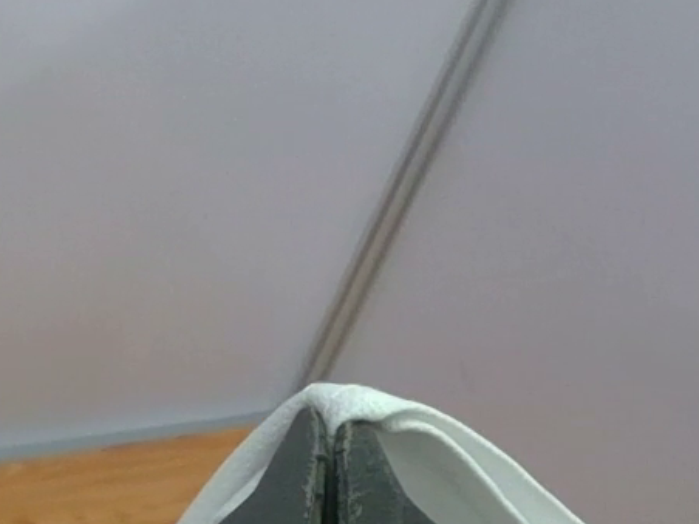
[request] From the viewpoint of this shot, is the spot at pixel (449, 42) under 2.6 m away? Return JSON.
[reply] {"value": true}
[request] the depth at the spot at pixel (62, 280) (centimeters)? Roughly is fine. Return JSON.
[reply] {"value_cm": 98}
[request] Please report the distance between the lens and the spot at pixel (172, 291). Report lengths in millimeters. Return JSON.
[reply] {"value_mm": 1089}
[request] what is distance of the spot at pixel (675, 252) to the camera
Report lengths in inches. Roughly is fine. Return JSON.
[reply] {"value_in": 40}
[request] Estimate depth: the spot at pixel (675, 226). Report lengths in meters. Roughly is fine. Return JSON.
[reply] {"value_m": 1.01}
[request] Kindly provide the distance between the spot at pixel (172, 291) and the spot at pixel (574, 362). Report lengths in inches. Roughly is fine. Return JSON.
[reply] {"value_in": 18}
